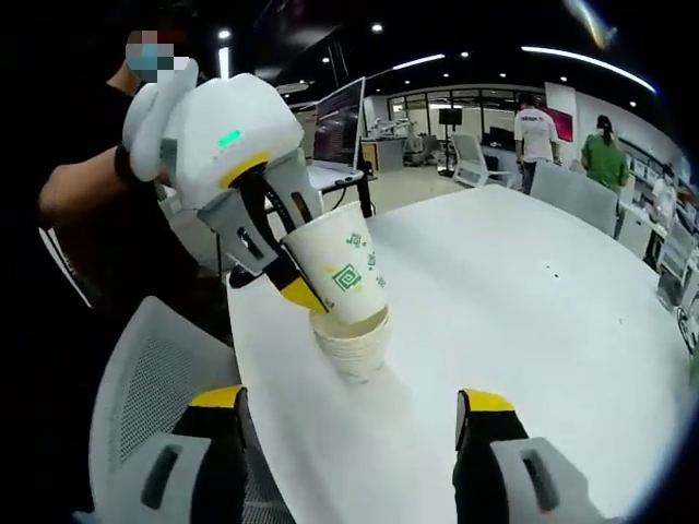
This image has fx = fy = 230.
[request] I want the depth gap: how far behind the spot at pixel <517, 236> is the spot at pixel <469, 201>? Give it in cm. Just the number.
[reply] 23.1
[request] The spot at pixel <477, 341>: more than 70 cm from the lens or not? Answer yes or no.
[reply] No.
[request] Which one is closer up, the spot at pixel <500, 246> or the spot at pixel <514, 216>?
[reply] spot at pixel <500, 246>
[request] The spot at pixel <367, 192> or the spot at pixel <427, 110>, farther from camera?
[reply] spot at pixel <427, 110>
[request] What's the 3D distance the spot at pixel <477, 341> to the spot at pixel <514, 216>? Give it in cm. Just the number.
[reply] 56.7
